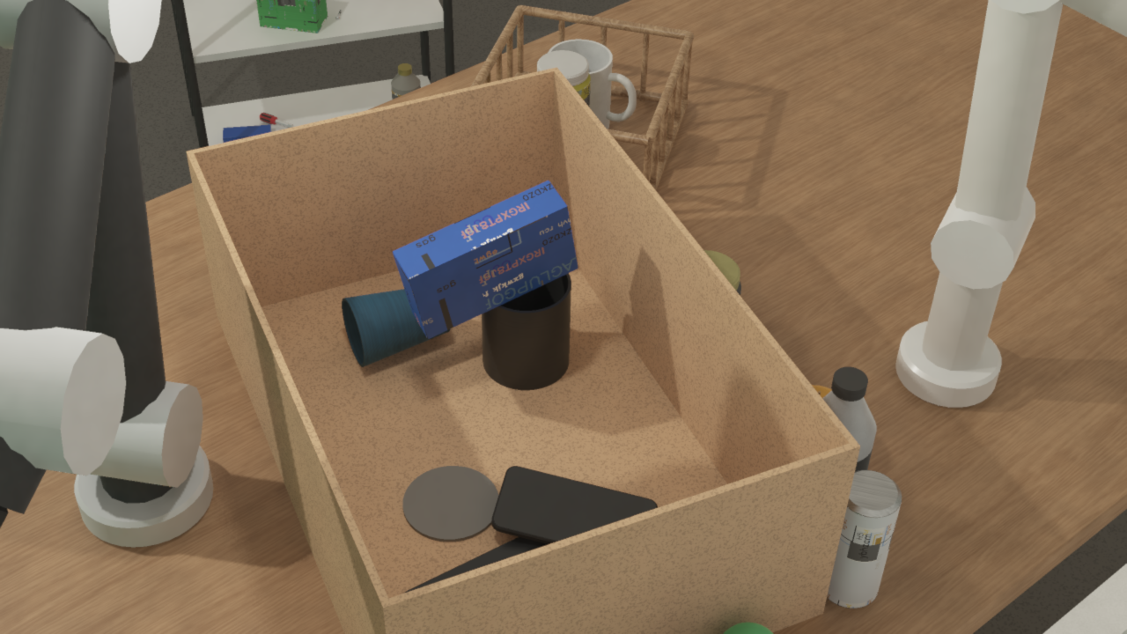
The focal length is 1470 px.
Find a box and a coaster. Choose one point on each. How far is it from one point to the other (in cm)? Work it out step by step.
Box: at (487, 259), depth ≈ 140.1 cm
Coaster: at (450, 504), depth ≈ 140.2 cm
Gap in the image plane ≈ 23.5 cm
Depth gap = 140.2 − 140.1 = 0.1 cm
Total distance = √(gap in the image plane² + depth gap²) = √(23.5² + 0.1²) = 23.5 cm
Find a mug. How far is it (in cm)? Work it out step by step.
Pixel: (529, 337)
Edge pixels: (482, 331), (569, 331)
Span in pixels = 569 − 482 = 87 px
Real span ≈ 8.8 cm
Distance from the camera = focal length × real span / span in pixels = 1470 × 8.8 / 87 = 148.7 cm
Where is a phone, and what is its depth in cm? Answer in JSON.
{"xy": [558, 505], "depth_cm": 137.8}
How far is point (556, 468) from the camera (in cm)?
144.4
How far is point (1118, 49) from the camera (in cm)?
204.2
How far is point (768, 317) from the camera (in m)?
1.617
